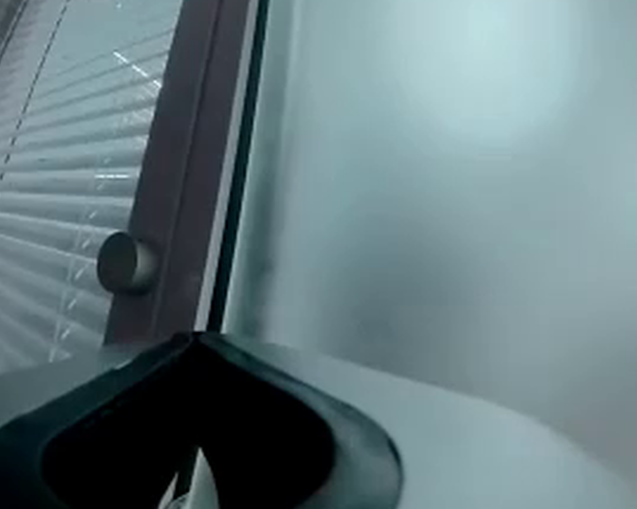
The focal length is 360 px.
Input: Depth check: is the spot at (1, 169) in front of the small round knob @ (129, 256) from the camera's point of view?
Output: No.
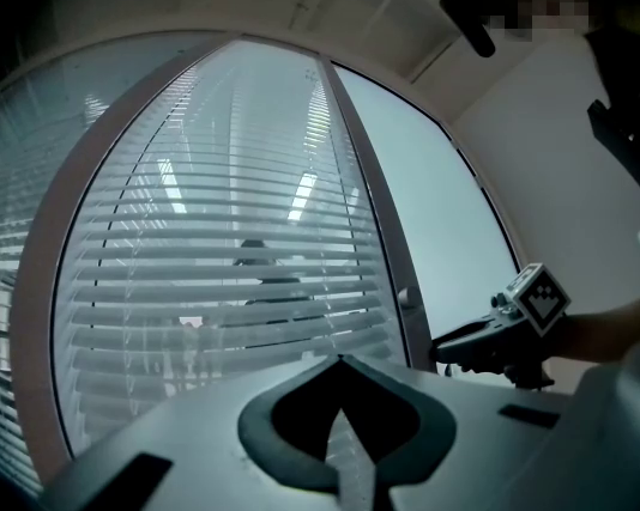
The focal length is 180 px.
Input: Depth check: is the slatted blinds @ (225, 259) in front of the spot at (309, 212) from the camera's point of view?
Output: Yes.
